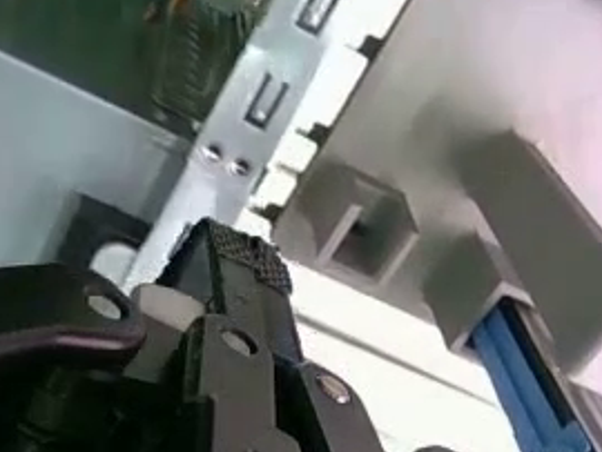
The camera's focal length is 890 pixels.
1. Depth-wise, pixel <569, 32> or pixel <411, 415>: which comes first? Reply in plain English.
Between pixel <569, 32> and pixel <411, 415>, the one that comes first in depth is pixel <569, 32>.
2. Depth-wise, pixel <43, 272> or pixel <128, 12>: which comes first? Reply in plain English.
Between pixel <43, 272> and pixel <128, 12>, the one that comes first in depth is pixel <43, 272>.
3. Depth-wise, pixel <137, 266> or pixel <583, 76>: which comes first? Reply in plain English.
Between pixel <137, 266> and pixel <583, 76>, the one that comes first in depth is pixel <137, 266>.
